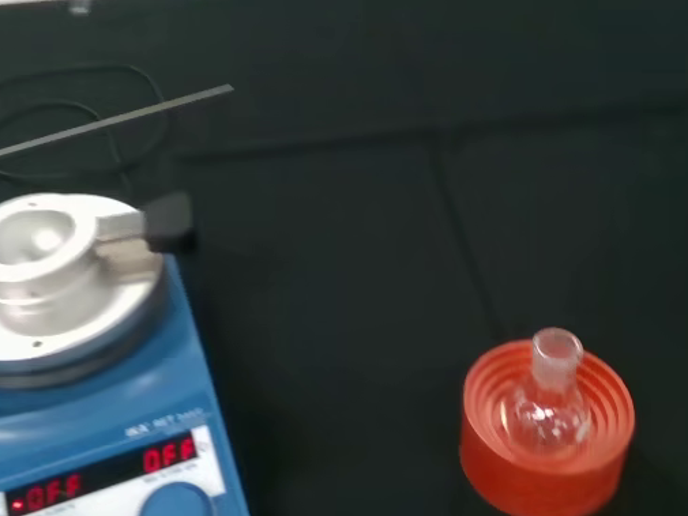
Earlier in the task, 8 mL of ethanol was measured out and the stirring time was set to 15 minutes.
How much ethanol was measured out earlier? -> 8 mL
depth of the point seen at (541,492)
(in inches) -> 17.8
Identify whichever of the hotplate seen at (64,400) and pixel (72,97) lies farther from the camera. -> pixel (72,97)
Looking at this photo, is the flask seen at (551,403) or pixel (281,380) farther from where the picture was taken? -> pixel (281,380)
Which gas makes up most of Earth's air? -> Nitrogen
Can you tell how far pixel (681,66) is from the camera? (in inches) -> 31.9
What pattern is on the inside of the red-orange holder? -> It has ridges that form rings, one inside another.
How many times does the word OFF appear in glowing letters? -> Two
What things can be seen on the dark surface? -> A blue hotplate, a thin rod, a black cable, and a glass flask in a red-orange holder
